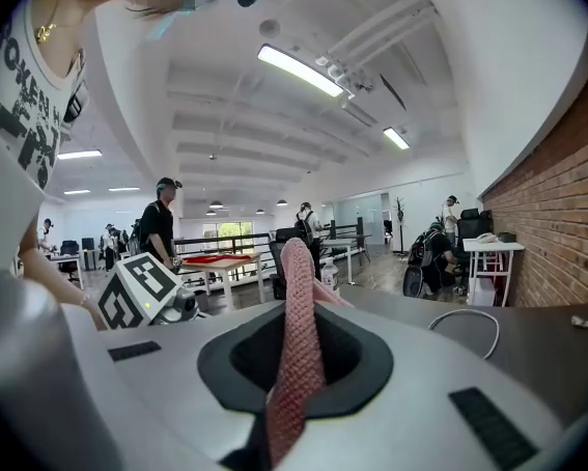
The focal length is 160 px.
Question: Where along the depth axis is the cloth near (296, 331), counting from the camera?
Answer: 7.9cm

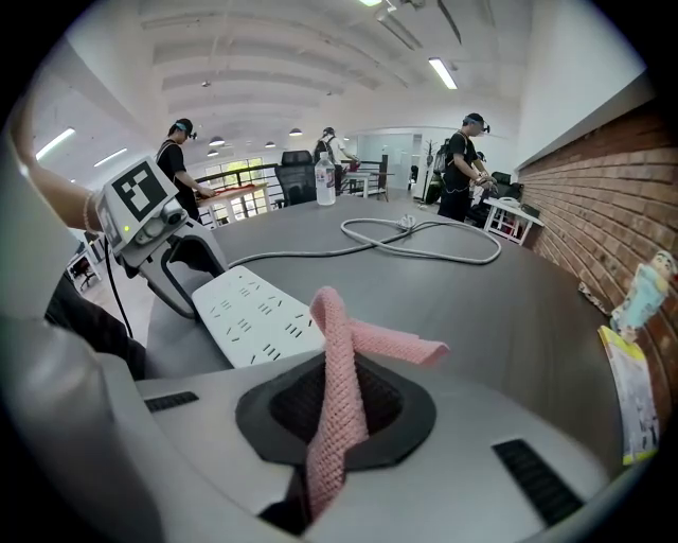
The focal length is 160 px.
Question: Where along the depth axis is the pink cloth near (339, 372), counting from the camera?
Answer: 7.6cm

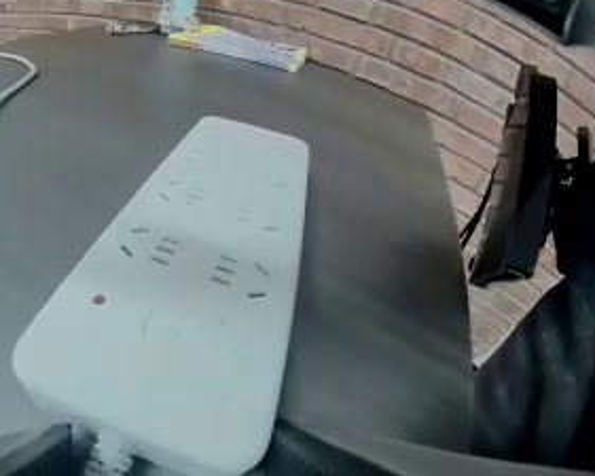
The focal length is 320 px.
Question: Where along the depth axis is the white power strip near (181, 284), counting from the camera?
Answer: 11.1cm

